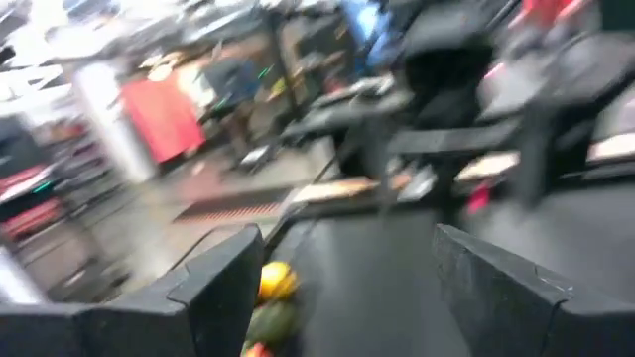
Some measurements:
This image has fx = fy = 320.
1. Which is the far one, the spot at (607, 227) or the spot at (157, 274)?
The spot at (157, 274).
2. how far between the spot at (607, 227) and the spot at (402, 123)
Around 0.40 m.
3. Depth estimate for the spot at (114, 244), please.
Around 3.51 m.
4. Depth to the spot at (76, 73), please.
Around 4.57 m.
